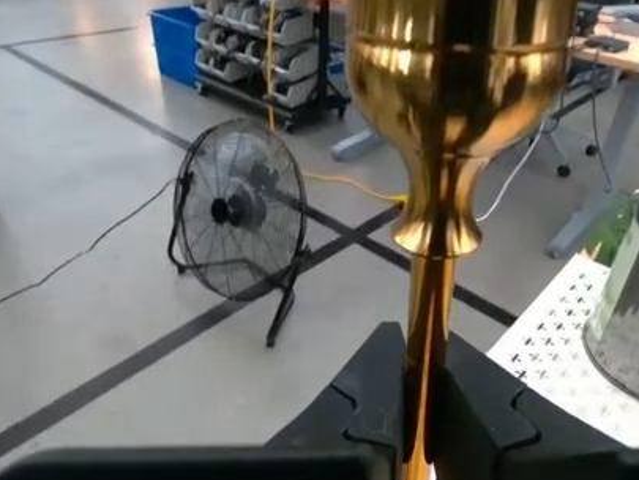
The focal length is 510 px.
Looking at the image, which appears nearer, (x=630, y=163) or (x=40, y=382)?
(x=40, y=382)

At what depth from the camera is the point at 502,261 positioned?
196.2 centimetres

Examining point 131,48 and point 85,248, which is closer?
point 85,248

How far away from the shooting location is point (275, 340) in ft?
5.290

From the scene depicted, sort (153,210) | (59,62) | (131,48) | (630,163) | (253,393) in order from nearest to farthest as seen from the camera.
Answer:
1. (253,393)
2. (153,210)
3. (630,163)
4. (59,62)
5. (131,48)

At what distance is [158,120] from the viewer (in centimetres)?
296.3

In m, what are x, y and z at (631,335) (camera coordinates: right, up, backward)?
(0.145, -0.044, -0.223)

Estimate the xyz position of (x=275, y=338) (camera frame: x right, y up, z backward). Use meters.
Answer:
(-0.135, -0.312, -1.618)

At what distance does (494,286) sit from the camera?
6.018 feet

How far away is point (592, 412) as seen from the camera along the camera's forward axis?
0.747 feet

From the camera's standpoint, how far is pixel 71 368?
1508 millimetres

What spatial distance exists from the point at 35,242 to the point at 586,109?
3213 mm

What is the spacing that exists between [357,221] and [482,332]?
0.762 m

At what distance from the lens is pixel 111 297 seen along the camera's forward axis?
176.0 cm

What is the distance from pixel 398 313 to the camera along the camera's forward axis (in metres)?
1.723

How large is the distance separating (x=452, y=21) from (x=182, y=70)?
3674 mm

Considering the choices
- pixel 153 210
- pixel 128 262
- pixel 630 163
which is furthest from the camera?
pixel 630 163

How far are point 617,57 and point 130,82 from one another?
2868 millimetres

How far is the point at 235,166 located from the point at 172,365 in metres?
0.622

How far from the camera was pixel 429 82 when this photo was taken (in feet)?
0.230

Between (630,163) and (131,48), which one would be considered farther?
(131,48)

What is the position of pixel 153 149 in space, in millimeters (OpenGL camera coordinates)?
(-821, 451, -2668)

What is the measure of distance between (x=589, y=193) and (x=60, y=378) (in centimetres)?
232.8
